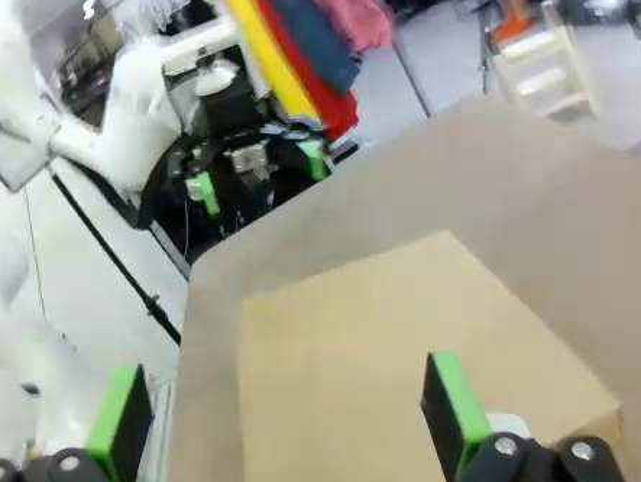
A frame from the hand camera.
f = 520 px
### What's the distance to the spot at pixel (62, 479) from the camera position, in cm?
Approx. 9.0 cm.

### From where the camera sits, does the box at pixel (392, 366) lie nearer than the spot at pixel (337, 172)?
Yes.

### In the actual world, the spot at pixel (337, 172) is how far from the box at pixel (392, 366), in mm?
Approx. 605 mm.

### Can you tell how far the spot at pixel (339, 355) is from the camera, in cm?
Approx. 36.5 cm.

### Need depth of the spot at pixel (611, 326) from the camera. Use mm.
Approx. 364 mm.

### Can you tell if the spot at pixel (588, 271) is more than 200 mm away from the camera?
Yes.

